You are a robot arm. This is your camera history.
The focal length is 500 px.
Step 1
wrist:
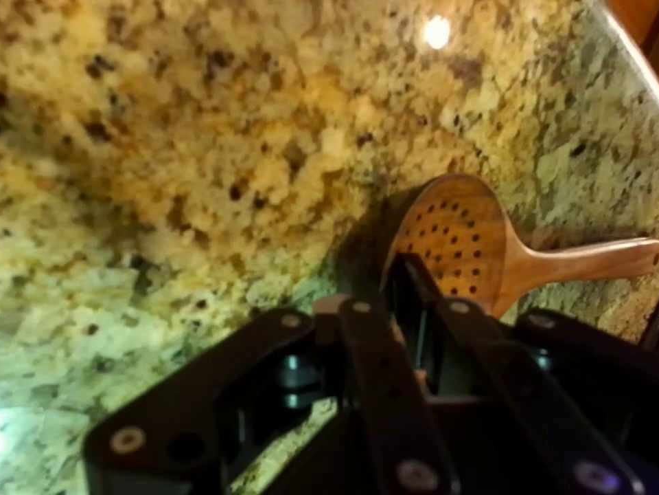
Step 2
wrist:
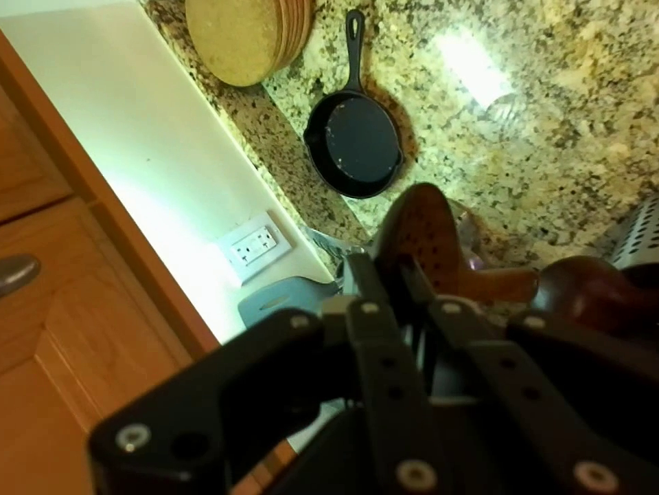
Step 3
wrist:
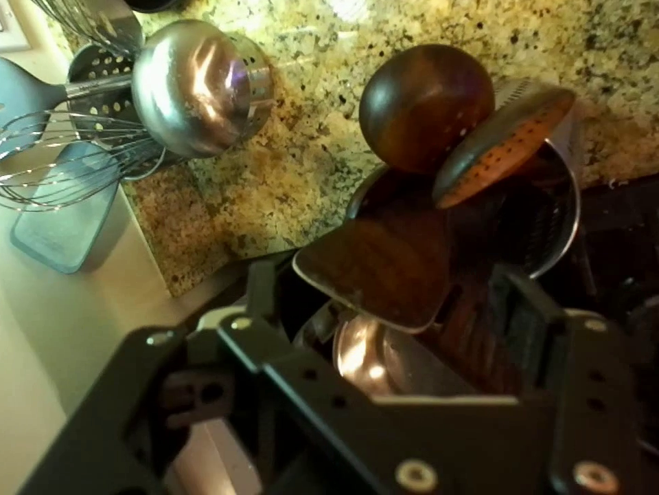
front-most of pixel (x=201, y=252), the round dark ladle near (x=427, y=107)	round dark ladle near (x=427, y=107)
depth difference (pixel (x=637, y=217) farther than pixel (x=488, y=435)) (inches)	14
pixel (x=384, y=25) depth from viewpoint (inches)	19
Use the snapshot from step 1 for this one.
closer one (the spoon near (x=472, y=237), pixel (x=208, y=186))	pixel (x=208, y=186)
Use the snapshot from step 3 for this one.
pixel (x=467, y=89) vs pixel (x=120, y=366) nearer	pixel (x=120, y=366)
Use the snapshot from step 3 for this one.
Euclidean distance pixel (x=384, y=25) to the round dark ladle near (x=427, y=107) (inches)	10
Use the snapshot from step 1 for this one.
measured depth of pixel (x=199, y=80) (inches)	5
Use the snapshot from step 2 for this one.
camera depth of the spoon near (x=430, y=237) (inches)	7
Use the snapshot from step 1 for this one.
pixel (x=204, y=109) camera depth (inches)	5
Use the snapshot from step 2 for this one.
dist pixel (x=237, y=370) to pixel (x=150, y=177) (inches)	23
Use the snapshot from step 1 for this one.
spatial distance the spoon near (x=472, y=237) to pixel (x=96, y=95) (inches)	6
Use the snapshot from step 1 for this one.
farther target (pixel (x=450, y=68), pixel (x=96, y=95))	pixel (x=450, y=68)
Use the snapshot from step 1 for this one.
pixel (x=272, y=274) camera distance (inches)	6
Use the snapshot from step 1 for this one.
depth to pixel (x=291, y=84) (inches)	6
